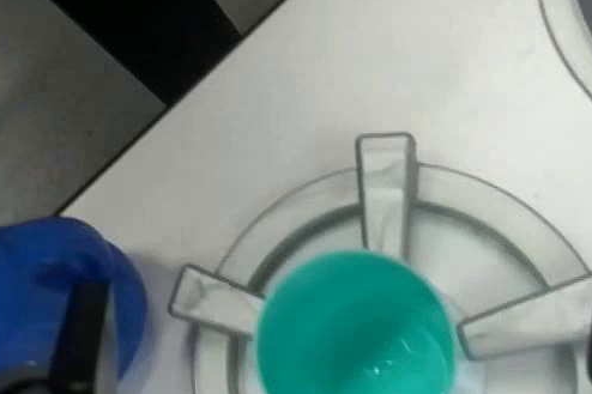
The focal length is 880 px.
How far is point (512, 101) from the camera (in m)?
0.29
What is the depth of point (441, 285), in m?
0.28
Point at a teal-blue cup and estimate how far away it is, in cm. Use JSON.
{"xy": [357, 334], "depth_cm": 20.4}
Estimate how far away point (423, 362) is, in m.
0.20
